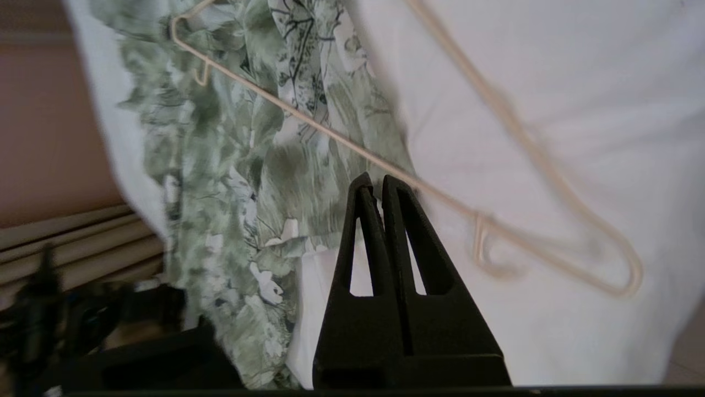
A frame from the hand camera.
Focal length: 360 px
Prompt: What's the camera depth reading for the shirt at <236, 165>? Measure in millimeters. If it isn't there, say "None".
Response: Around 351 mm

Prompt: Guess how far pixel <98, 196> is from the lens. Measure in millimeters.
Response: Around 1596 mm

